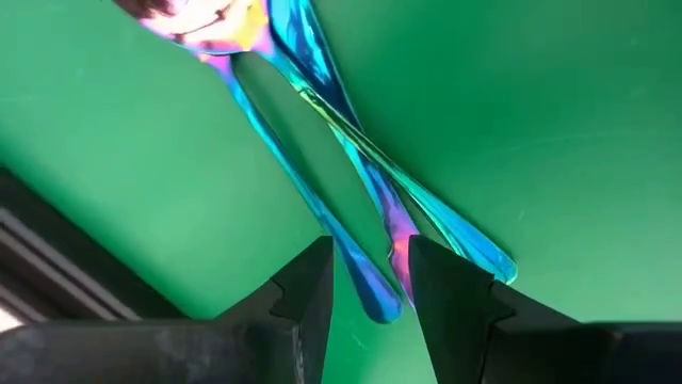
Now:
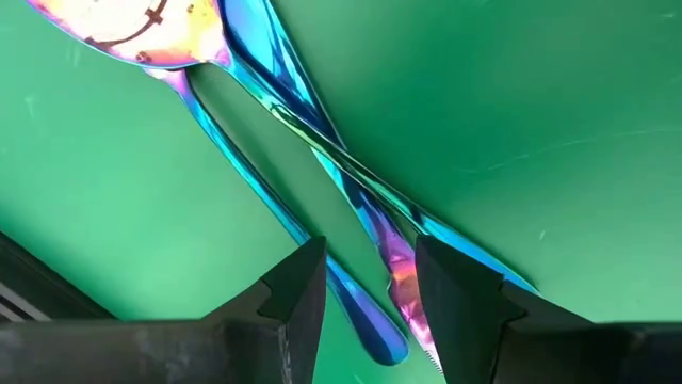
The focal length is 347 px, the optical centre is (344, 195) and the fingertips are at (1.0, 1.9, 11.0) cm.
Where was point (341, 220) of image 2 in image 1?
[352, 191]
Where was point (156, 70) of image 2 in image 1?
[203, 55]
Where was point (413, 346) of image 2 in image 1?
[406, 307]
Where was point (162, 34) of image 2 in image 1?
[221, 28]
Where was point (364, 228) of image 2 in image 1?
[373, 202]
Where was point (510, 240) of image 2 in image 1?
[495, 217]
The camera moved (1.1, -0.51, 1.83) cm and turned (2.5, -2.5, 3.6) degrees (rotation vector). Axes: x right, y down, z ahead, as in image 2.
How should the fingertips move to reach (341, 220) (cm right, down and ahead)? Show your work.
Match in image 1: (352, 191)
Lens distortion: small
Without the rotation = (352, 191) rotated by (-2.5, 2.5, -3.6) degrees = (367, 205)
Shift in x = 367 - 341 = 26 px
Pixels from centre = 367 - 344 = 23 px
Depth = (focal length × move right - pixels from centre × move ahead) / shift = (347 × 1.1 - 23 × 1.83) / 26 = (381.7 - 42.09) / 26 = 339.61 / 26 = 13.1 cm
Right of the camera = (x - centre x) × depth / focal length = (341 - 344) × 13.1 / 347 = -0.1 cm
Down from the camera = (y - centre y) × depth / focal length = (220 - 195) × 13.1 / 347 = 0.9 cm
From the fingertips = (right, down, depth) - fingertips = (-0.1, 0.9, 13.1) - (1.0, 1.9, 11.0) = (-1.1, -1.0, 2.1) cm
Between the fingers? no
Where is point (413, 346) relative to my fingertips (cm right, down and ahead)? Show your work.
Match in image 1: (406, 307)
Lens distortion: small
Without the rotation = (406, 307) rotated by (-2.5, 2.5, -3.6) degrees = (430, 320)
Shift in y = 320 - 346 = -26 px
Pixels from centre = 320 - 195 = 125 px
Depth = (focal length × move down - pixels from centre × move ahead) / shift = (347 × (-0.51) - 125 × 1.83) / (-26) = (-176.97 - 228.75) / (-26) = -405.72 / (-26) = 15.6 cm
Right of the camera = (x - centre x) × depth / focal length = (413 - 344) × 15.6 / 347 = 3.1 cm
Down from the camera = (y - centre y) × depth / focal length = (346 - 195) × 15.6 / 347 = 6.8 cm
From the fingertips = (right, down, depth) - fingertips = (3.1, 6.8, 15.6) - (1.0, 1.9, 11.0) = (2.1, 4.9, 4.6) cm
Between the fingers? no
